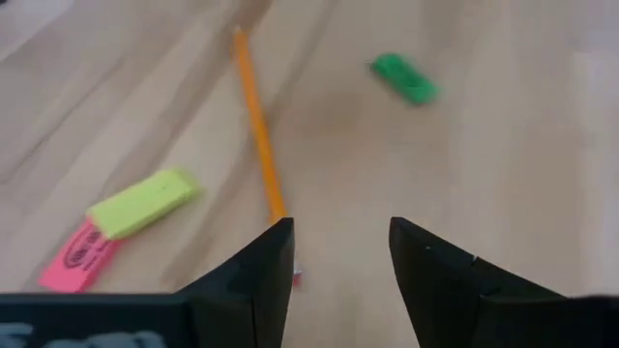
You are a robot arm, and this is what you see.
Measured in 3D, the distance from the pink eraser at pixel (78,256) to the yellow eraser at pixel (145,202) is 0.04 m.
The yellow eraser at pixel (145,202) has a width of 0.02 m.
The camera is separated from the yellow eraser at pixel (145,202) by 0.16 m.
